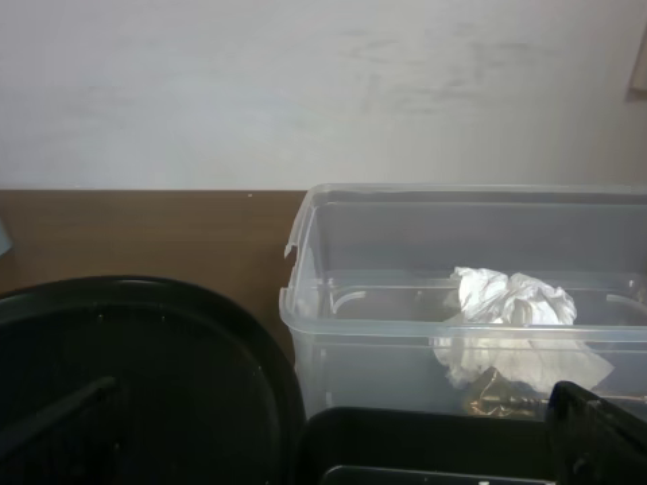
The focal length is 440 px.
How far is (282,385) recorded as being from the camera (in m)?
0.294

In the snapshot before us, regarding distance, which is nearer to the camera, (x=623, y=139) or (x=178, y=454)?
(x=178, y=454)

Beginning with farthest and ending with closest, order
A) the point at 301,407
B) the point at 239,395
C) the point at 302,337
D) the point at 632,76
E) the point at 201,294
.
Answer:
the point at 632,76 > the point at 201,294 > the point at 239,395 > the point at 301,407 > the point at 302,337

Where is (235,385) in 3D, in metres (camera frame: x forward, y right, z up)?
(0.312, -0.062, -0.102)

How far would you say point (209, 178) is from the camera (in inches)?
24.92

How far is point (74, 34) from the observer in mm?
550

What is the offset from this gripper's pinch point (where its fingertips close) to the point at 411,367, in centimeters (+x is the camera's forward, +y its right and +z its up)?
(13.7, 4.5, -3.2)

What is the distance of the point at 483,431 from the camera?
9.55 inches

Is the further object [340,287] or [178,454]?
[340,287]

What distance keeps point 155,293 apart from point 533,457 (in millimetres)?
321

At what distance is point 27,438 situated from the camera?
0.068m

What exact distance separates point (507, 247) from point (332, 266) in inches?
6.21

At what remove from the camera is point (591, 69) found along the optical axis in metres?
0.522

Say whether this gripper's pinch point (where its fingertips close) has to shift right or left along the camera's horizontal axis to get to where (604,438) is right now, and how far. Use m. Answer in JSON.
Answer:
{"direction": "right", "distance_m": 0.047}

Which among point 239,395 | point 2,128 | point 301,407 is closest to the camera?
point 301,407

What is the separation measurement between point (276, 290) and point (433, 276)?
0.486 ft

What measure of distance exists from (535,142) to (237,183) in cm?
41.3

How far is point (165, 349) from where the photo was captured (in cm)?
34.9

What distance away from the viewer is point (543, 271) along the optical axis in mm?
395

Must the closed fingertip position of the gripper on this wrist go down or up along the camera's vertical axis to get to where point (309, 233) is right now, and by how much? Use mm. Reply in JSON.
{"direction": "up", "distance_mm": 41}

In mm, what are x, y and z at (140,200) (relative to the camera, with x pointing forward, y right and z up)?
(621, -257, 60)

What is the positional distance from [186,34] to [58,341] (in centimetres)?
38.5

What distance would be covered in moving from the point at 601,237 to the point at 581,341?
21.4 centimetres

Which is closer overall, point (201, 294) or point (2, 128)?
point (201, 294)

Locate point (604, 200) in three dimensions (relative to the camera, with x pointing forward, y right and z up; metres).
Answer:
(0.359, 0.236, 0.036)

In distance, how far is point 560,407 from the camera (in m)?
0.089

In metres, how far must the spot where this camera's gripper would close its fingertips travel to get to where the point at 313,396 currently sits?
0.168
